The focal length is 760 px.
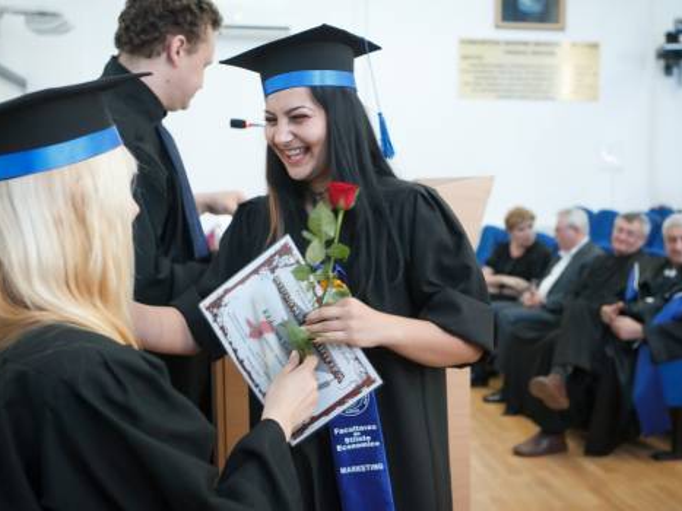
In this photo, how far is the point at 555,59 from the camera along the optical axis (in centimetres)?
880

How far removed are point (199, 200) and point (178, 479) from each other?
1.32m

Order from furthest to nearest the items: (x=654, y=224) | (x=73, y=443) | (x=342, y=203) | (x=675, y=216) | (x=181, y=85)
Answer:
(x=654, y=224), (x=675, y=216), (x=181, y=85), (x=342, y=203), (x=73, y=443)

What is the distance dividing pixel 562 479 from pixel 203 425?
3.43m

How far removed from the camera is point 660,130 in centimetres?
912

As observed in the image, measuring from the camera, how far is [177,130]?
8110 mm

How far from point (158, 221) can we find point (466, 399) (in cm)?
106

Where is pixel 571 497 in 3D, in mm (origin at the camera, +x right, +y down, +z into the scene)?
(1157, 1212, 3819)

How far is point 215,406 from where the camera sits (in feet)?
7.20

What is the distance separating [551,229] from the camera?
29.2ft

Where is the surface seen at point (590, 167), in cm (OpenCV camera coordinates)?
(296, -105, 903)

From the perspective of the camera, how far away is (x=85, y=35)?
7.81 m

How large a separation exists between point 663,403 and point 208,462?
12.5 ft

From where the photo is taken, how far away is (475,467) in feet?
13.9

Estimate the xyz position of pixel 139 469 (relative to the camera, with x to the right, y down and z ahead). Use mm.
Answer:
(-265, 281, 1003)

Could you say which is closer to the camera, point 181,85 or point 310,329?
point 310,329

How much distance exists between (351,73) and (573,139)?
7.86m

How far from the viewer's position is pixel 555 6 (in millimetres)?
8731

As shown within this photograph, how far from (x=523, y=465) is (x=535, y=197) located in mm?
5157

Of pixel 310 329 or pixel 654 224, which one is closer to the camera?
pixel 310 329

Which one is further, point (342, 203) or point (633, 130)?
point (633, 130)

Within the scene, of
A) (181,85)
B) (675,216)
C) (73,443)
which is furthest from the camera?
(675,216)

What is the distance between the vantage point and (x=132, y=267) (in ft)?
3.82
